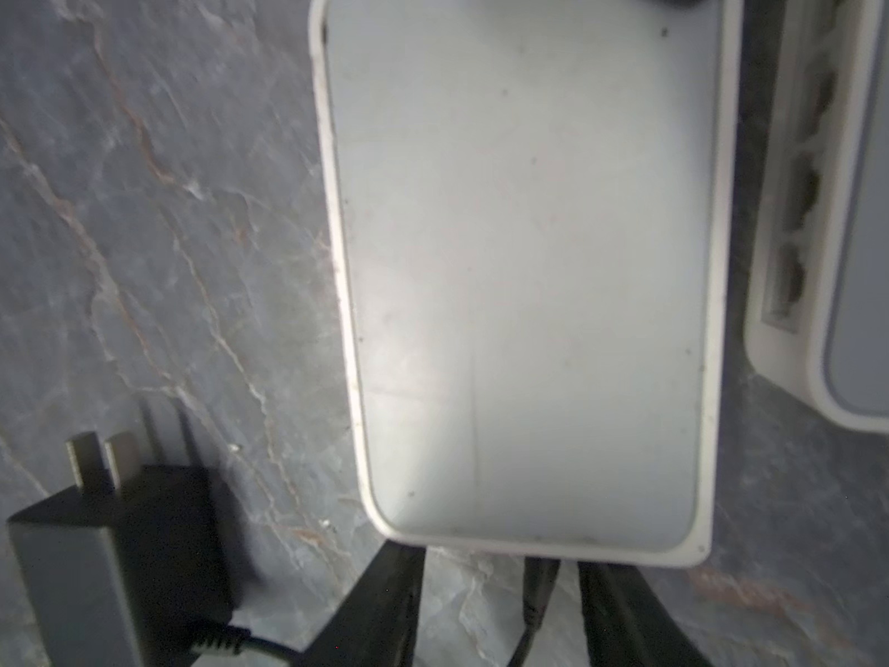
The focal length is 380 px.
the plug located at column 118, row 543 horizontal side vs hand: left
